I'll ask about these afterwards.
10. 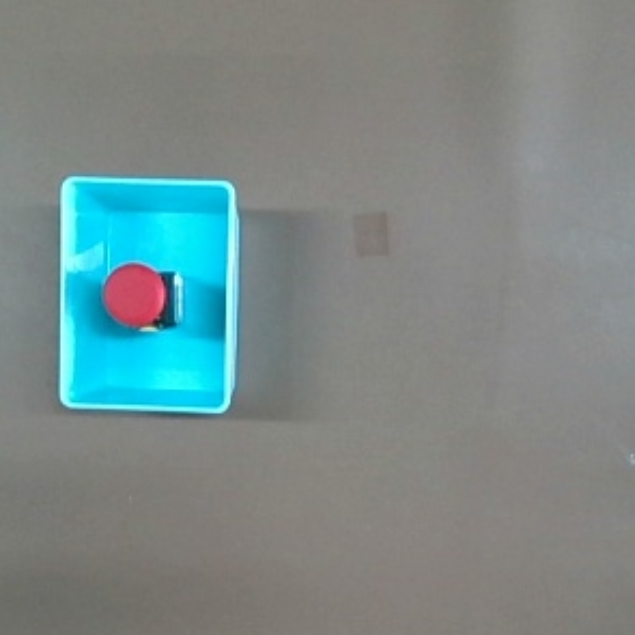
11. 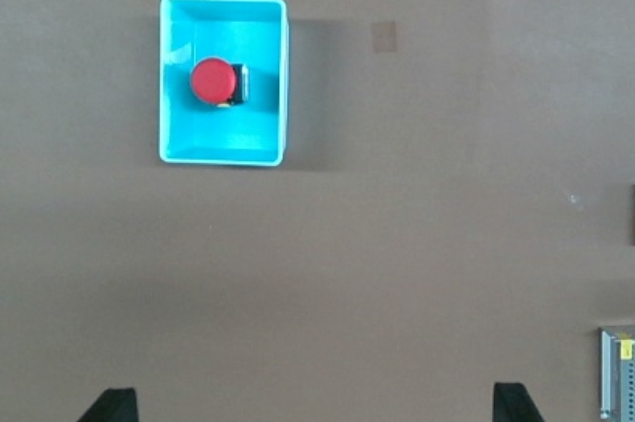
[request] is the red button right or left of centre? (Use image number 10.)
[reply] left
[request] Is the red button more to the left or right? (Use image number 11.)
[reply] left
